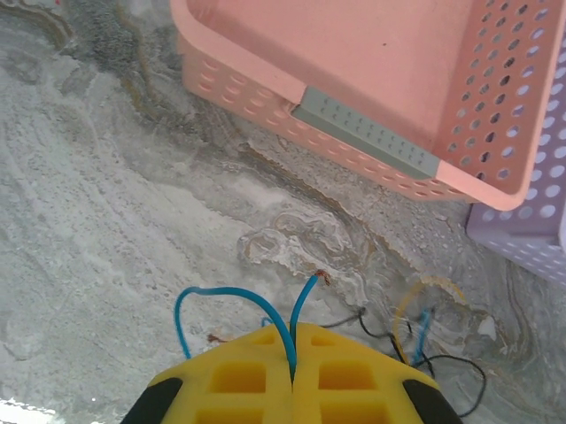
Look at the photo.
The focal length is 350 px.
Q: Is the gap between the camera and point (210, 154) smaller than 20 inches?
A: yes
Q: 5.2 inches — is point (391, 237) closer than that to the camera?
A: no
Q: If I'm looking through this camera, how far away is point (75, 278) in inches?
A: 7.5 inches
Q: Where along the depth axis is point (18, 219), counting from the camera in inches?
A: 7.3 inches
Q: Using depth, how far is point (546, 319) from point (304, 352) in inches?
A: 13.6 inches
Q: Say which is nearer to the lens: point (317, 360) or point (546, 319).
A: point (317, 360)
